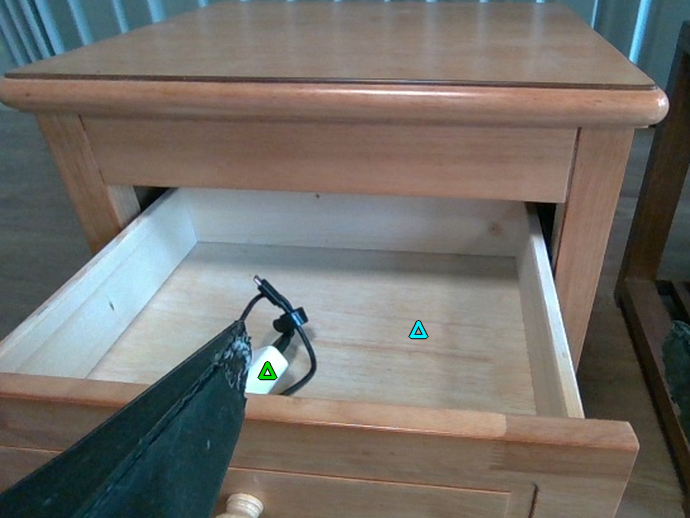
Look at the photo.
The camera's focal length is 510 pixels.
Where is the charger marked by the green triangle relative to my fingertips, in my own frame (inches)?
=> left: 4.3, down: 8.3, forward: 7.4
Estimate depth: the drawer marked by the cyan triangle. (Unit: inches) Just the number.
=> 16.6
